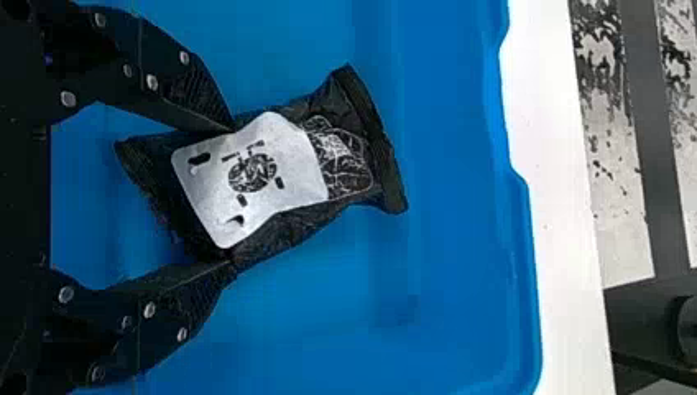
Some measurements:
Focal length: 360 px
- viewer distance to the spot at pixel (630,50): 1.75 m.
- the spot at pixel (674,41) distance from lens: 1.92 m.
- depth of the spot at pixel (581,45): 1.59 m.
